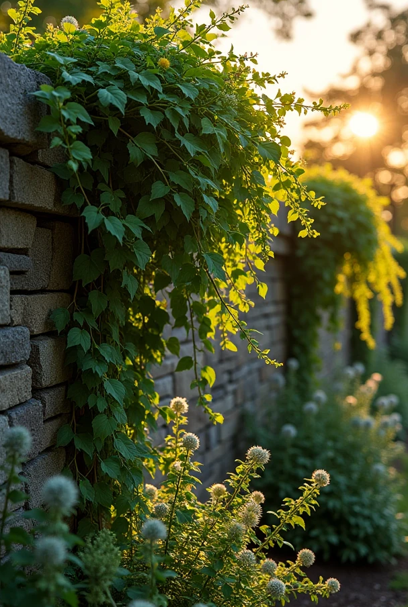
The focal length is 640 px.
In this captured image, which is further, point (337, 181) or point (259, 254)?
point (337, 181)

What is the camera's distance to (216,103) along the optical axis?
6.10 ft

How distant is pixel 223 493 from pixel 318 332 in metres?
5.00

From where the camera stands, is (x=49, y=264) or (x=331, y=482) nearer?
(x=49, y=264)

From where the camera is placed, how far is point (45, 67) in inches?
68.9

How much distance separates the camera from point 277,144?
6.56 feet

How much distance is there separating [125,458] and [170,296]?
54cm

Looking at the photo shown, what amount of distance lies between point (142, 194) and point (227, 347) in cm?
66

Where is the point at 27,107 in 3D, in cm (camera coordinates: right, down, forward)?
(-44, -49, 159)

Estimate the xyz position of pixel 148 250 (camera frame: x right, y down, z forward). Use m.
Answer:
(-0.16, -0.15, 1.80)

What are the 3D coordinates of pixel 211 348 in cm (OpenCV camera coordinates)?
(3, 16, 223)

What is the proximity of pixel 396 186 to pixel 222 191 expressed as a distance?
113 feet

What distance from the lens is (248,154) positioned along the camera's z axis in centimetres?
201

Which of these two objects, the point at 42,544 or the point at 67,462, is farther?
the point at 67,462

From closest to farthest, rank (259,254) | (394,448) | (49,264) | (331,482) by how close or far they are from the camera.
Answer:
(49,264), (259,254), (331,482), (394,448)

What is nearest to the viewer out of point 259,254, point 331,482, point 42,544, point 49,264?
point 42,544

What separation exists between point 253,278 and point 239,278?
6 centimetres

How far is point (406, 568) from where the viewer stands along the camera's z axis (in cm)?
395

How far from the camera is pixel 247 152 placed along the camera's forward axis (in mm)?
2001

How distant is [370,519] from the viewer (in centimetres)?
407

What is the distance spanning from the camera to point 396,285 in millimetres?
5290

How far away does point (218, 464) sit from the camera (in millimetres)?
4072

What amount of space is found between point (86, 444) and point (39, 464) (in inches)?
6.1
